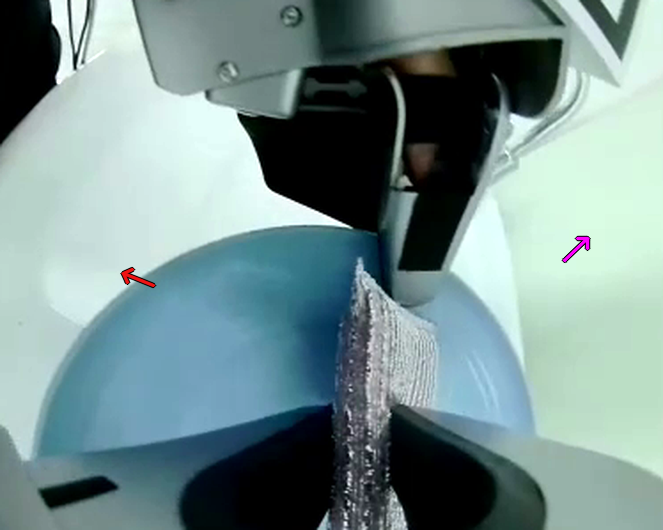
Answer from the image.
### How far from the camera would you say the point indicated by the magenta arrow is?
328 mm

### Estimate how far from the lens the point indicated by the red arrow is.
206 mm

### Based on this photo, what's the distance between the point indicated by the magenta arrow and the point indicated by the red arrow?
620 mm

